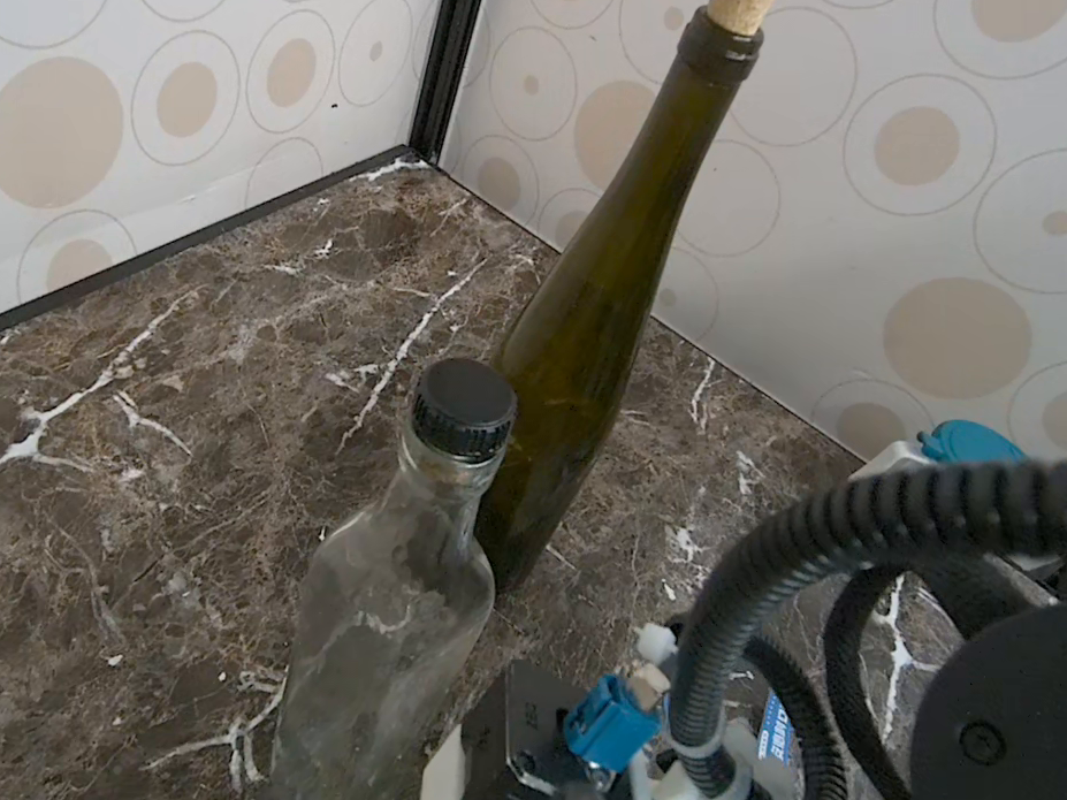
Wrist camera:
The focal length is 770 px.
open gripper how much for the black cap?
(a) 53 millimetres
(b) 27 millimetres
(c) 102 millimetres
(b)
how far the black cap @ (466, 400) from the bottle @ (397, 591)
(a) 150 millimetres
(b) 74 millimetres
(b)
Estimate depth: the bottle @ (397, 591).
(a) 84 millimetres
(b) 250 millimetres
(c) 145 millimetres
(b)
